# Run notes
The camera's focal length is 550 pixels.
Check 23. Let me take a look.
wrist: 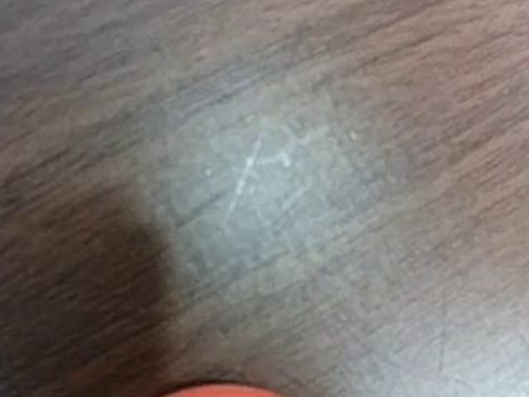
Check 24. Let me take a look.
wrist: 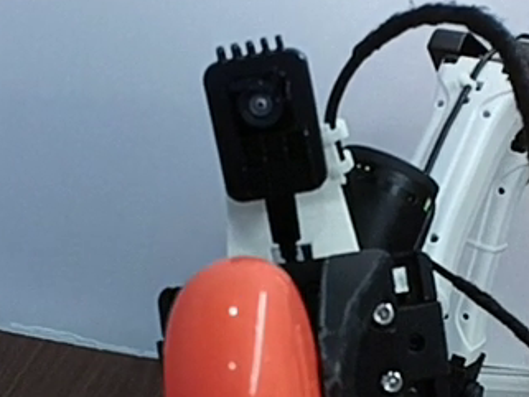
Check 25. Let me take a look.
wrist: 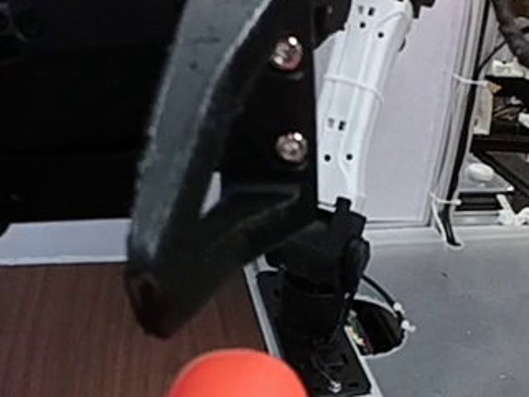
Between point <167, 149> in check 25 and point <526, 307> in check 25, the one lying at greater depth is point <526, 307> in check 25.
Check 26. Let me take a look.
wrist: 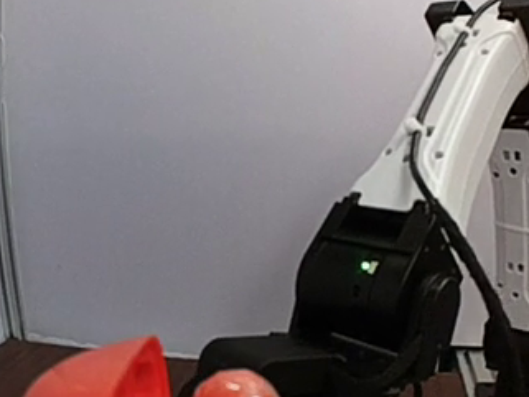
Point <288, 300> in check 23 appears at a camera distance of 10.2 centimetres.
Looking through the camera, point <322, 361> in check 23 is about 10.2 centimetres away.
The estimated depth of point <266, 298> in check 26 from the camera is 80.6 centimetres.
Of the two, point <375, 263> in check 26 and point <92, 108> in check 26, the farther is point <92, 108> in check 26.
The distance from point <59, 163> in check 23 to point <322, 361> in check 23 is 6.2 centimetres.
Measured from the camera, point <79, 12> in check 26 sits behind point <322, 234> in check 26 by 49.9 centimetres.
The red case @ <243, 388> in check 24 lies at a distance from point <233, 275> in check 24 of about 1.9 centimetres.
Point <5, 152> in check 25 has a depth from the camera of 14.0 centimetres.
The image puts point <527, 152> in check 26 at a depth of 42.1 centimetres.
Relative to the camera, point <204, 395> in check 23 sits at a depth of 8.7 centimetres.
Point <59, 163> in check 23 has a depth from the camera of 9.7 centimetres.
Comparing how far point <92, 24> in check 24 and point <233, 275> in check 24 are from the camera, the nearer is point <233, 275> in check 24.
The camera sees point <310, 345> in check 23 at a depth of 10.2 centimetres.
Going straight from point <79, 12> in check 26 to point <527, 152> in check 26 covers 68.1 centimetres.
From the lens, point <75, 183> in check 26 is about 84.5 centimetres away.
